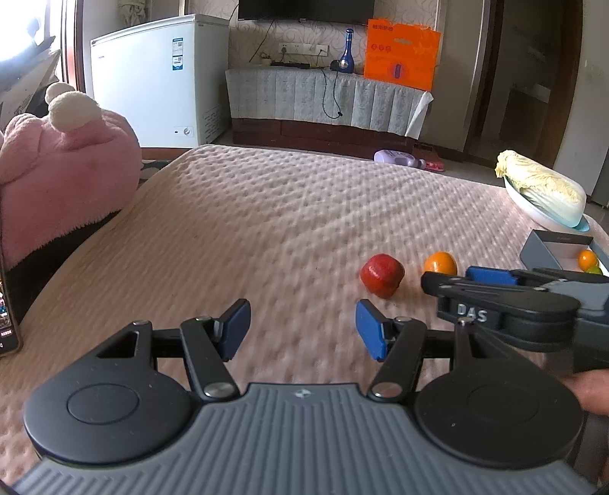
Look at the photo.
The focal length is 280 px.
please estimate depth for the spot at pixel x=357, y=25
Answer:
Roughly 149.0 cm from the viewpoint.
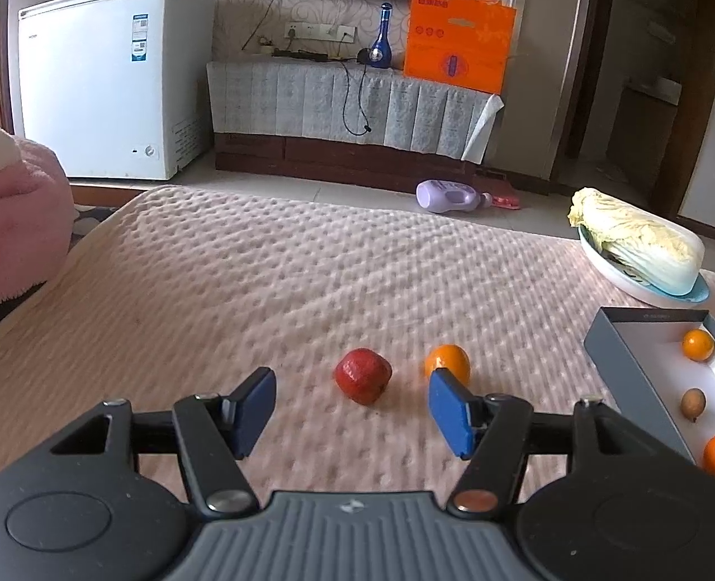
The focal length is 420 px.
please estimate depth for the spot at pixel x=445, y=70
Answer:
Roughly 148.3 cm from the viewpoint.
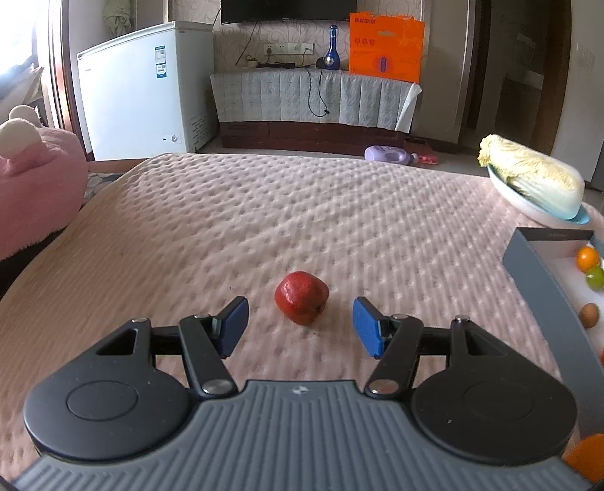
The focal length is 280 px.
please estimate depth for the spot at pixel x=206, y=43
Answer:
Roughly 147.6 cm from the viewpoint.
